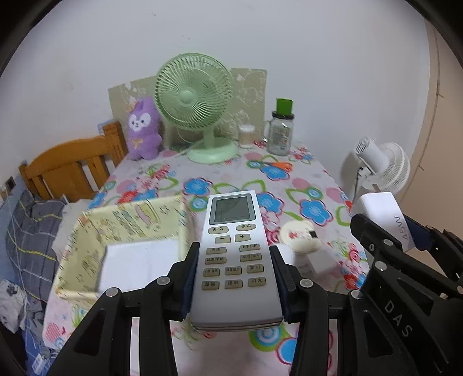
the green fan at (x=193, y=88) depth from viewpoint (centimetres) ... 33.9
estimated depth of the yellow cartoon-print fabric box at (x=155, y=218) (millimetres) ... 263
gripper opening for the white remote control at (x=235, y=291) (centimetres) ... 4.2
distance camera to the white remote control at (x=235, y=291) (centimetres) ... 8.0
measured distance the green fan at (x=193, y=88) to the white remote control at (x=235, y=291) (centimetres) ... 41.0
